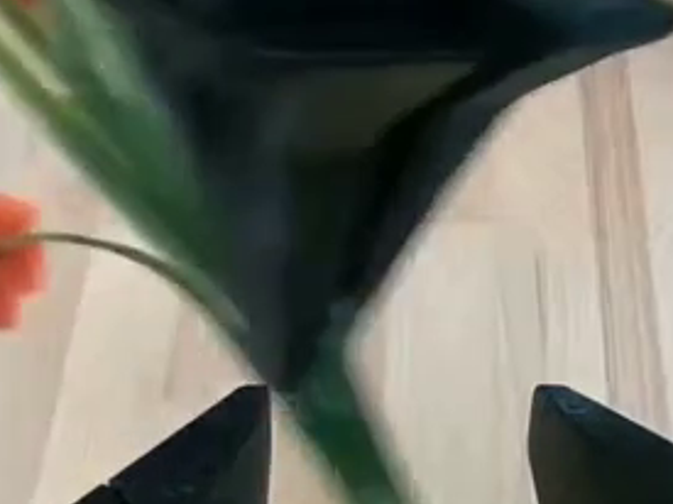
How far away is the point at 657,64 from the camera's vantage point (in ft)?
1.41

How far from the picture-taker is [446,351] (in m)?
0.35

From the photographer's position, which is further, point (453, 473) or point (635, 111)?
point (635, 111)

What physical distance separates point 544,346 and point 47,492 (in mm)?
219

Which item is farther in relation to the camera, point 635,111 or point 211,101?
point 635,111

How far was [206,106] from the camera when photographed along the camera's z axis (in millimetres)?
109

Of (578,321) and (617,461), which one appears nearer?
(617,461)

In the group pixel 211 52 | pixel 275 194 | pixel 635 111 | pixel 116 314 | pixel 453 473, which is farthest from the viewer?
pixel 635 111

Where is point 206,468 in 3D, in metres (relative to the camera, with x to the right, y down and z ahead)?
(-0.013, 0.021, 0.076)

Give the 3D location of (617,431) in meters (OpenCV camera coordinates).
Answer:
(0.031, 0.020, 0.088)

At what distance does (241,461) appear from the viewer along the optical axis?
81mm

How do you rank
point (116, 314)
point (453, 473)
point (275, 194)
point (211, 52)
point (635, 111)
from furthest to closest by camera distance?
point (635, 111)
point (116, 314)
point (453, 473)
point (275, 194)
point (211, 52)

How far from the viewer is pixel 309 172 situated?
10.4cm

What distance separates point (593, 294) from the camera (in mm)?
360

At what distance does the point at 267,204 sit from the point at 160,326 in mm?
259

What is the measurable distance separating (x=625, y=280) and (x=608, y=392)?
56 millimetres

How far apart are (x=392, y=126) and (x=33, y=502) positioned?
276mm

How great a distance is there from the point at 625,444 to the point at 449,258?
11.34 inches

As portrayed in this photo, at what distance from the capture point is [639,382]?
33.8 cm

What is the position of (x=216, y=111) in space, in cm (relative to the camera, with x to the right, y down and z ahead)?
(-1.6, -1.9, 10.8)

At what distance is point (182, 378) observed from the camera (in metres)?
0.34

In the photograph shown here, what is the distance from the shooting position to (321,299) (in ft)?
0.40

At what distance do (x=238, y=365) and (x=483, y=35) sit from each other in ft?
0.88
